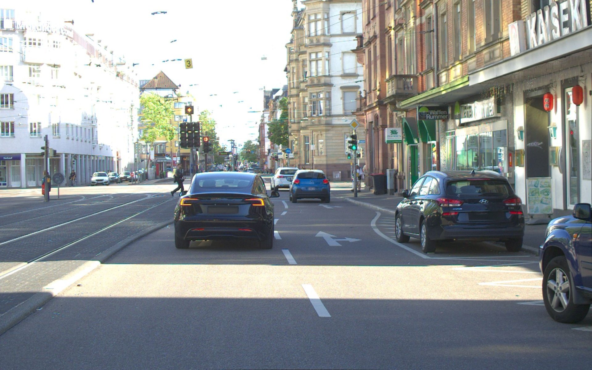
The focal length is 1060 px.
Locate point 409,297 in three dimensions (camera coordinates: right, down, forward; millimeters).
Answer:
(1394, 1395, 12757)

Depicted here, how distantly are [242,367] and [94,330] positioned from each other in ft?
7.34

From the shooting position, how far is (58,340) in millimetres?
9478

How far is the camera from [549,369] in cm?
839

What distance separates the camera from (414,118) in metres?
46.1

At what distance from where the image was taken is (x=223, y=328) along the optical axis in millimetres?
10221

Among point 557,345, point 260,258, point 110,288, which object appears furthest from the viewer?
point 260,258

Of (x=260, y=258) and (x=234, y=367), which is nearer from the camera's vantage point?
(x=234, y=367)

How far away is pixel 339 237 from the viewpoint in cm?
2379

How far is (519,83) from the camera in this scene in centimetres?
2851

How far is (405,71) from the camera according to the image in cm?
5187

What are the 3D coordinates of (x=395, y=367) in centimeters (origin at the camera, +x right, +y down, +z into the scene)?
(80, 146, 833)

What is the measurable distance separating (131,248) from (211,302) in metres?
7.84

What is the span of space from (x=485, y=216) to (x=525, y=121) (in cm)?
1143

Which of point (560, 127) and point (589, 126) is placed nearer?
point (589, 126)

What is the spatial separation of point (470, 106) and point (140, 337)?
26.9m

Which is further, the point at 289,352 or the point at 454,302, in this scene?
the point at 454,302

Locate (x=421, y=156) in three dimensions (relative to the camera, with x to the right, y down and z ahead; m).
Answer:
(5.76, -1.13, 47.73)

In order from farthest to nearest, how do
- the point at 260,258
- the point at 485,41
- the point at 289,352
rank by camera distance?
the point at 485,41
the point at 260,258
the point at 289,352

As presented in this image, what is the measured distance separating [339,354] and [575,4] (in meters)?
14.7

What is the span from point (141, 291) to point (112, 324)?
2.74 m

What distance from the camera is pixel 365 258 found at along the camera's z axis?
18246 mm

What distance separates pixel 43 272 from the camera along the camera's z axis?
15.1 m
